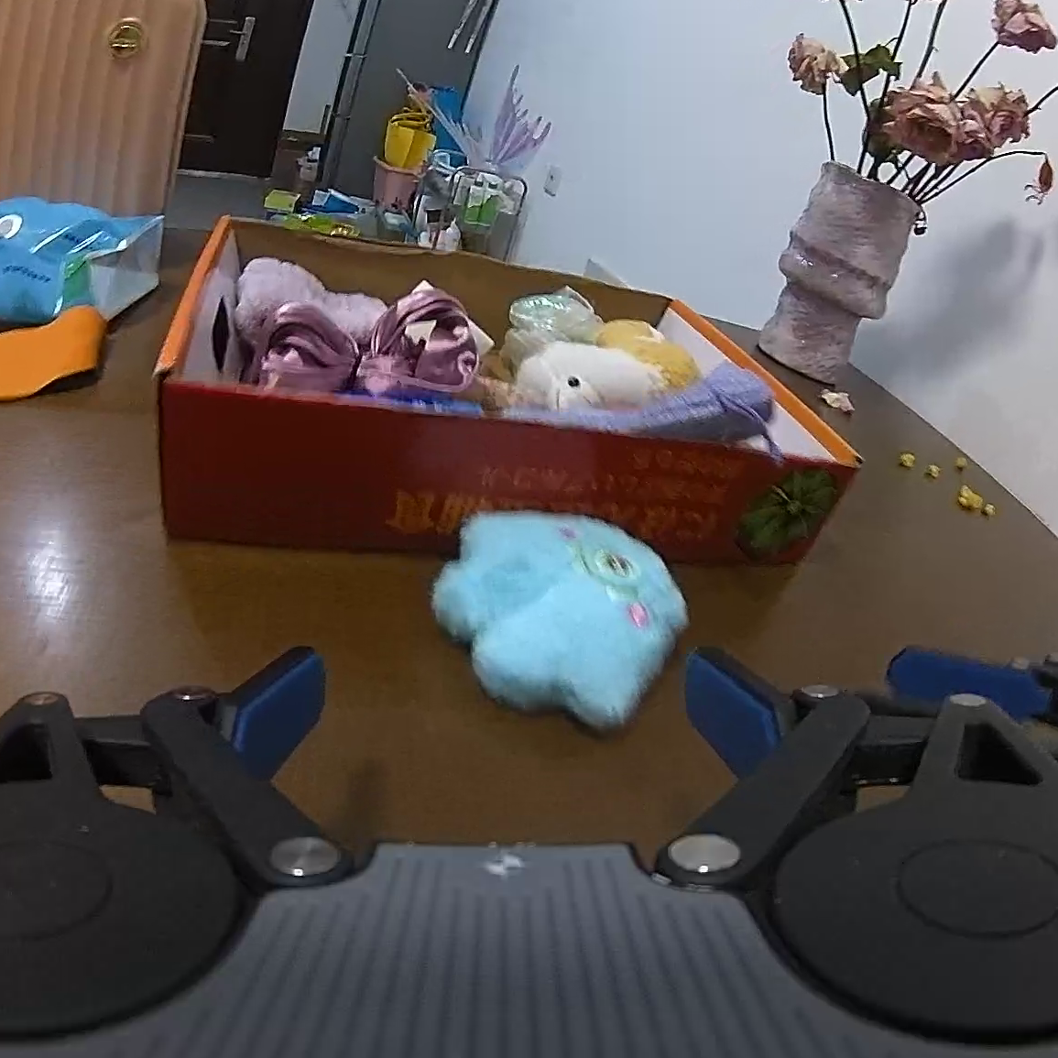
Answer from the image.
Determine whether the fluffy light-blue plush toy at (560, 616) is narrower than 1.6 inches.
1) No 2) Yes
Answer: 1
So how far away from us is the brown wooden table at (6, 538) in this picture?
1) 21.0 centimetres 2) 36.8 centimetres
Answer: 1
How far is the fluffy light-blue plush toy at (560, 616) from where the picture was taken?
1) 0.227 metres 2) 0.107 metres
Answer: 1
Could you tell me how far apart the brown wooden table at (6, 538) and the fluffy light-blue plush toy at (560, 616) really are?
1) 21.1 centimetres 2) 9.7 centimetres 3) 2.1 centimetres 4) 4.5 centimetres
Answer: 1
